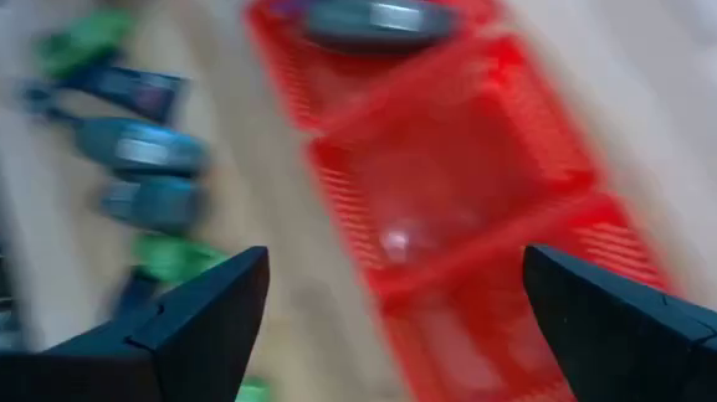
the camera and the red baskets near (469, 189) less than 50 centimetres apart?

yes

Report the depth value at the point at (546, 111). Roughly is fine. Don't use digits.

twenty-five centimetres

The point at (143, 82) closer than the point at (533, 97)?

no

